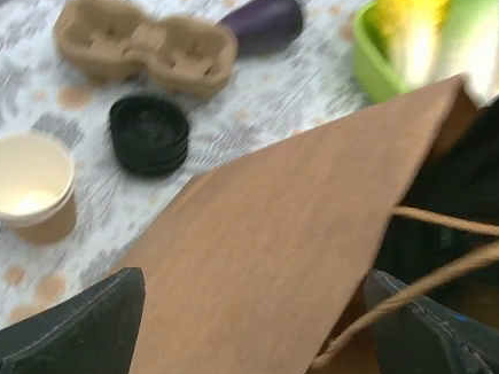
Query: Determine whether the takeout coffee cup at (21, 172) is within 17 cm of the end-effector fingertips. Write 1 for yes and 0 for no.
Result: 0
